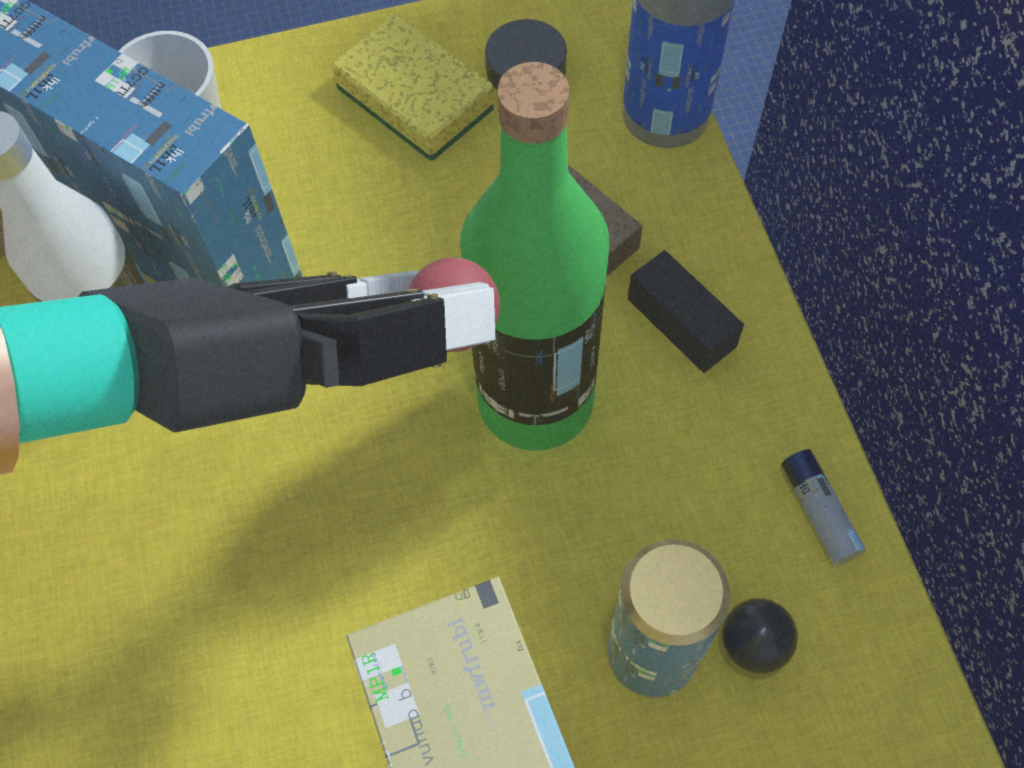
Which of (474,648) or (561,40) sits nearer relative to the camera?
(474,648)

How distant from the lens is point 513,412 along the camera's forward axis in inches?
27.32

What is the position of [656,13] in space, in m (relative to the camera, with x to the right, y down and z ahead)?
(0.091, -0.234, 0.731)

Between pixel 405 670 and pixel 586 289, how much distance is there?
0.810 ft

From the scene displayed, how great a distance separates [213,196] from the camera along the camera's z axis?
0.657m

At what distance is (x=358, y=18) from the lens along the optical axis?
904mm

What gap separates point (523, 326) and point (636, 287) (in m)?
0.189

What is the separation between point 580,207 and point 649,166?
0.974ft

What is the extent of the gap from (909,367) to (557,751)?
0.715 m

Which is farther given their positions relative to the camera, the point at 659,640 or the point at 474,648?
the point at 659,640

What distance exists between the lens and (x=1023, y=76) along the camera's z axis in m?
0.734

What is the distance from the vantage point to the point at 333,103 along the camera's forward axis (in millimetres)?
868

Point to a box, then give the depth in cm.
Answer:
[143, 153], 64.3 cm

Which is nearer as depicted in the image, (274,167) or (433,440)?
(433,440)

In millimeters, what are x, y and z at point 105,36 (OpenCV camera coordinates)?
(-630, -539, 1798)

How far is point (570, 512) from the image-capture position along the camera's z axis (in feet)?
2.369

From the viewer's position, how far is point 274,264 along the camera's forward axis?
75.5 cm

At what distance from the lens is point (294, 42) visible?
2.936ft
